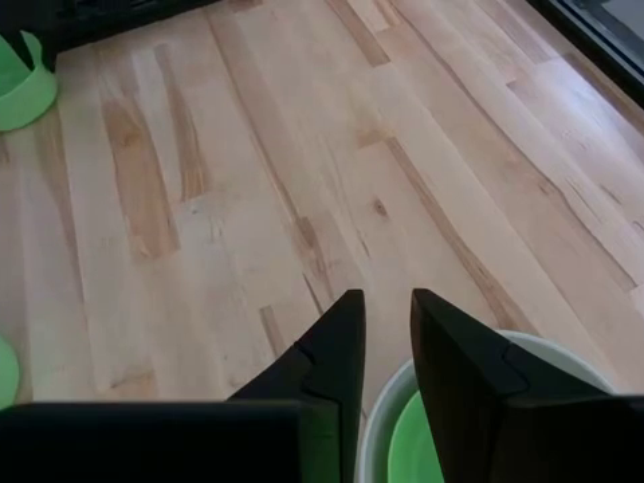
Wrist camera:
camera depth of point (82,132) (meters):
0.474
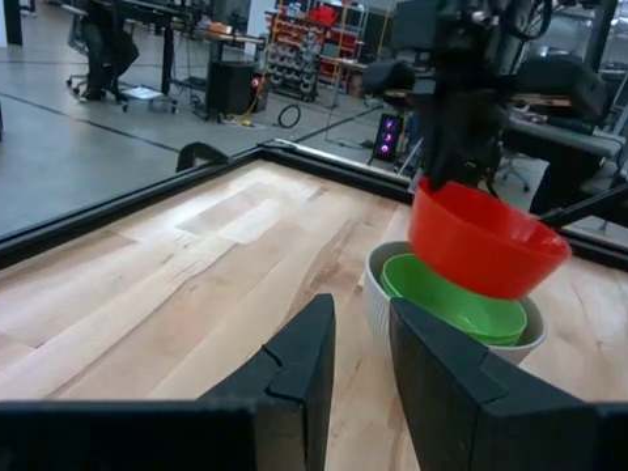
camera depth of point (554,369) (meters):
0.423
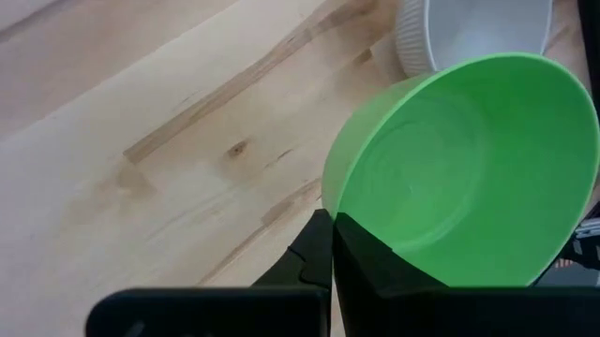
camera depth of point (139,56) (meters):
0.210
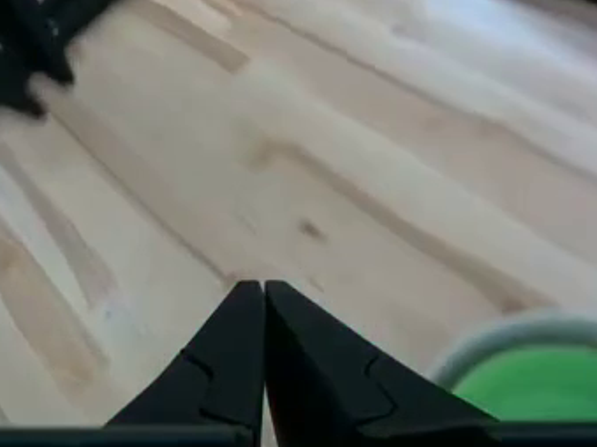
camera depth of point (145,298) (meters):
0.428
